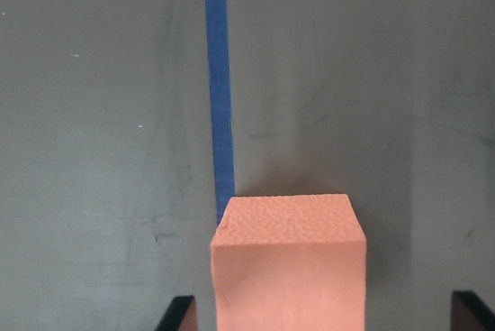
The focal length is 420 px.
hmm, the orange block at (289, 253)... left of my hand or right?
left

What is the up/down distance the TCP must travel in the tool frame to align with the orange block at (289, 253), in mm?
18 mm up

